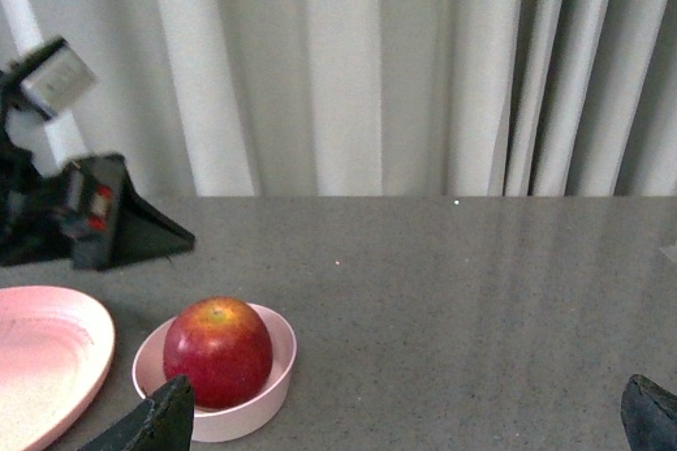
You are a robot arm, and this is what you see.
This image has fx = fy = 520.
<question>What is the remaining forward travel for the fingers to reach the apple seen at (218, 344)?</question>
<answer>7.9in</answer>
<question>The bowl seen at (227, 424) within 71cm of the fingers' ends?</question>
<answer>yes</answer>
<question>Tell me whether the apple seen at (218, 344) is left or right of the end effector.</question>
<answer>left</answer>
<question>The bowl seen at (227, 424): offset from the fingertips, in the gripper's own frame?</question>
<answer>left: 4.0in; down: 7.7in; forward: 7.0in</answer>
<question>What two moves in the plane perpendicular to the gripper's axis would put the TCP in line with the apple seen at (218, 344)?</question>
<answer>left: 4.2in; down: 5.7in</answer>
